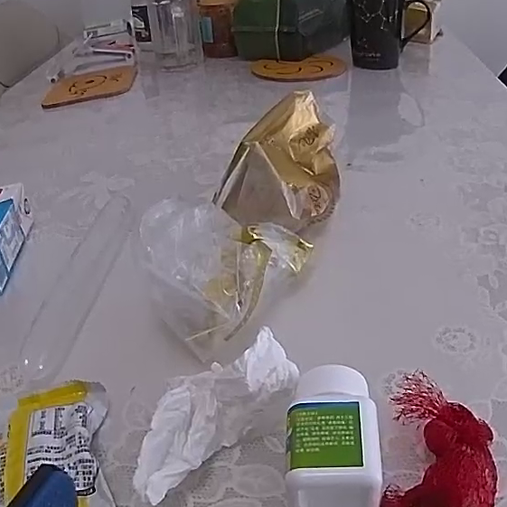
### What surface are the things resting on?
A table with a pale, floral-patterned covering

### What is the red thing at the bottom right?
A bunched-up red mesh net

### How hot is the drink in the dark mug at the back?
The photo can't show the temperature, or whether there is any drink in the mug.

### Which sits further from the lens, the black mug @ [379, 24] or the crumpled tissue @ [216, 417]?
the black mug

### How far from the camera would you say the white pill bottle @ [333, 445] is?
~9 inches

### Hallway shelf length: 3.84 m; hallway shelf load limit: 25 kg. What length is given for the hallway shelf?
3.84 m

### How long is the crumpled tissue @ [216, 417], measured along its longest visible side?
~4 inches

